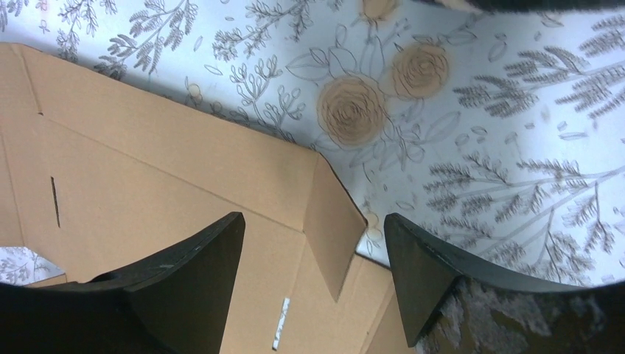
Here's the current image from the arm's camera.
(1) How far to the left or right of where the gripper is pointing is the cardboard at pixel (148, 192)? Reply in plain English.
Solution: Measured sideways from the fingers, the position of the cardboard at pixel (148, 192) is 13.6 cm to the left.
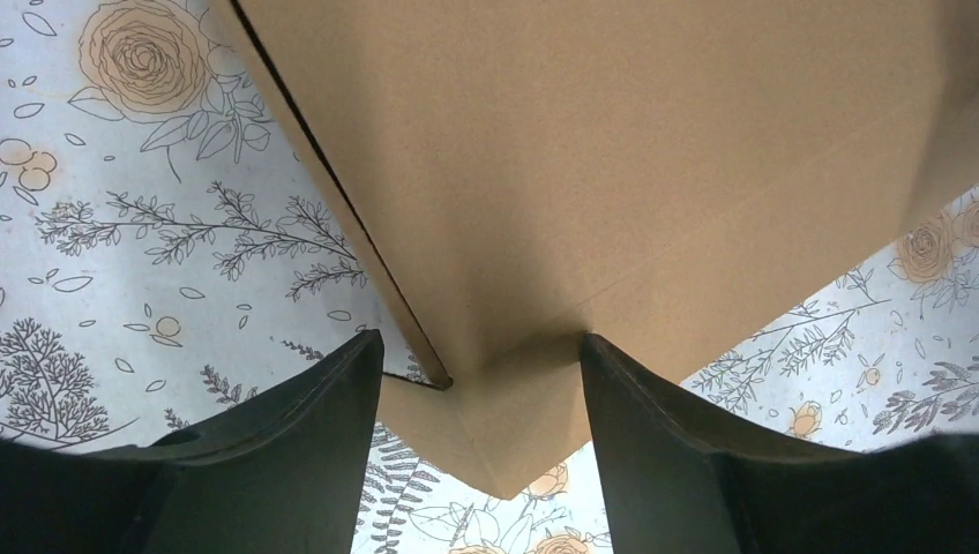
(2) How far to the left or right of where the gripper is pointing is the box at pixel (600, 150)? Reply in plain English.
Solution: Measured sideways from the fingers, the position of the box at pixel (600, 150) is 3.3 cm to the right.
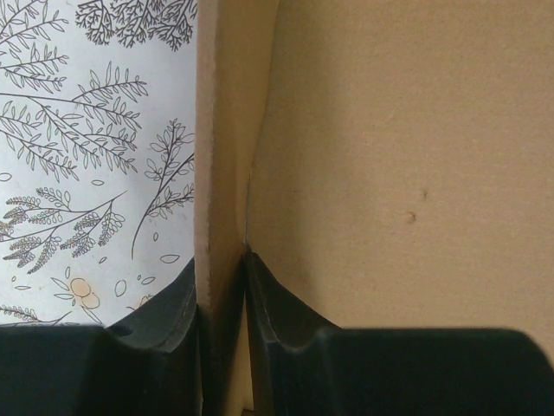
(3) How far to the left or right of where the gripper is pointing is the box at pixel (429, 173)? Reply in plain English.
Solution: Measured sideways from the fingers, the position of the box at pixel (429, 173) is 6.9 cm to the right.
